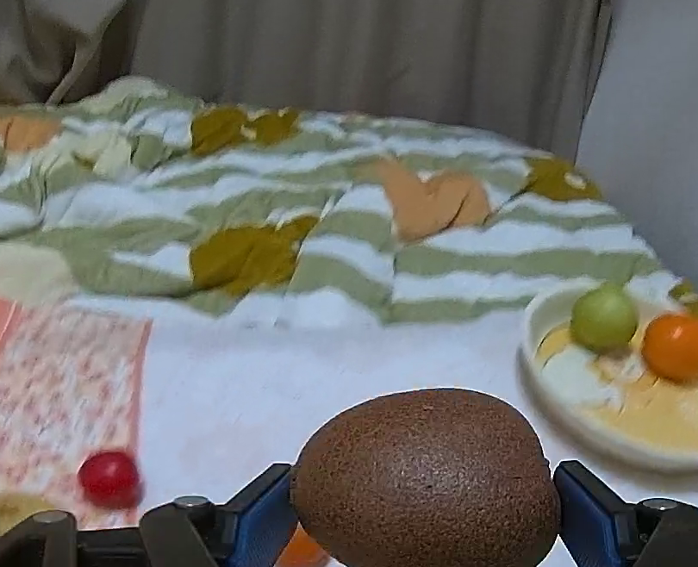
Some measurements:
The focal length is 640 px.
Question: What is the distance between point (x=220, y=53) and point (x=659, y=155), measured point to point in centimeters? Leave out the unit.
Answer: 101

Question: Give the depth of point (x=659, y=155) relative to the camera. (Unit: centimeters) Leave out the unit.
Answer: 123

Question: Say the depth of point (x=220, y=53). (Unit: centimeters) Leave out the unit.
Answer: 144

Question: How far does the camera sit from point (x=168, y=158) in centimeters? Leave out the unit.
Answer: 112

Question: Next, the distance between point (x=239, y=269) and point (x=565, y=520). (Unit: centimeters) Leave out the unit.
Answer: 74

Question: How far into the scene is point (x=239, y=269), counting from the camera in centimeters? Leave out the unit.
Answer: 83

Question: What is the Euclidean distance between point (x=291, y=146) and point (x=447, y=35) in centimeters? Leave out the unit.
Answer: 55

